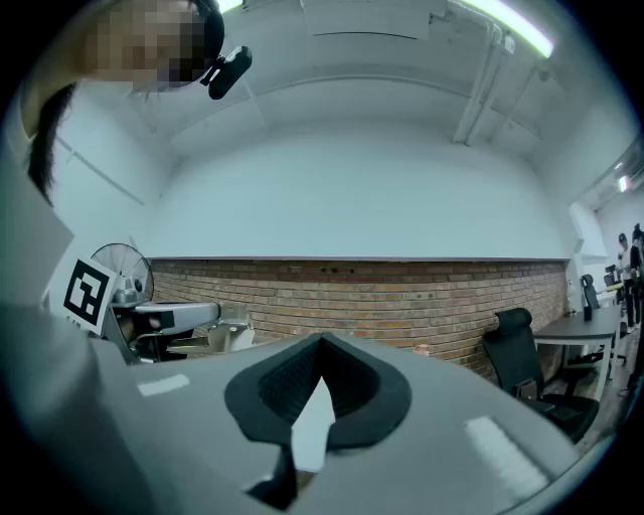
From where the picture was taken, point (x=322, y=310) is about 96.1 cm away.
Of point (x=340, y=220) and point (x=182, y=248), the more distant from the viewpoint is point (x=182, y=248).
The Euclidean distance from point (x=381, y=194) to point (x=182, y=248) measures 179.2 cm.
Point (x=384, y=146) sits 118.7 cm from the camera.
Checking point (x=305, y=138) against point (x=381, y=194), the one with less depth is point (x=381, y=194).
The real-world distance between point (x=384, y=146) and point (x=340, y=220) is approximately 94.8 cm.
